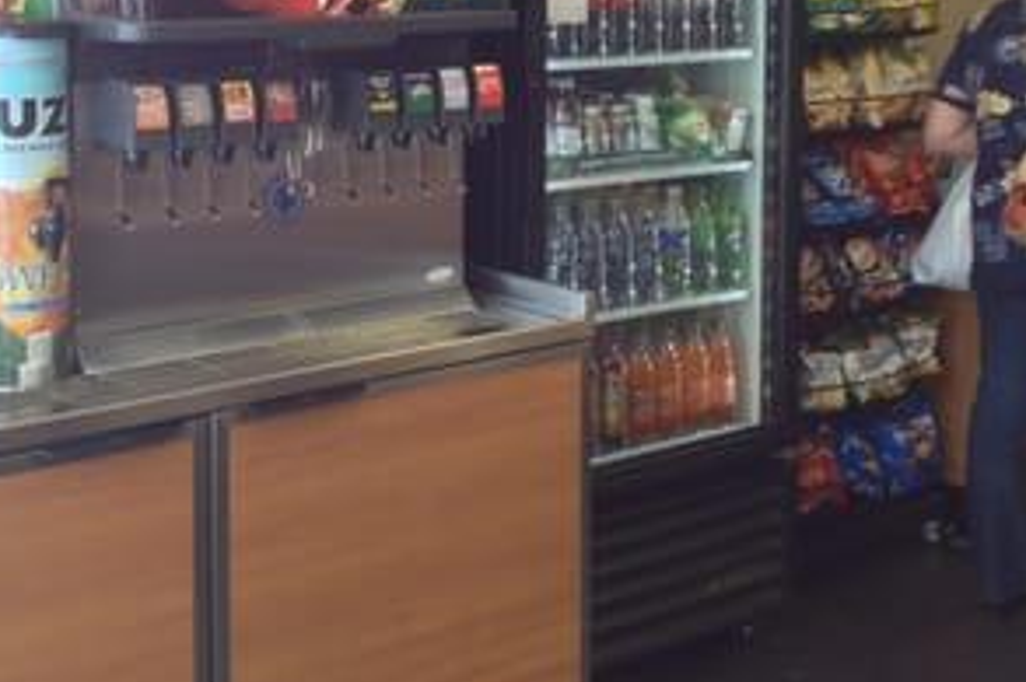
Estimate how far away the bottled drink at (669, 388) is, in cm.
384.6
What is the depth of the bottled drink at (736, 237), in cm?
392.6
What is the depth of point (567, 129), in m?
3.650
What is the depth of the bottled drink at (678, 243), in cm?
386.1
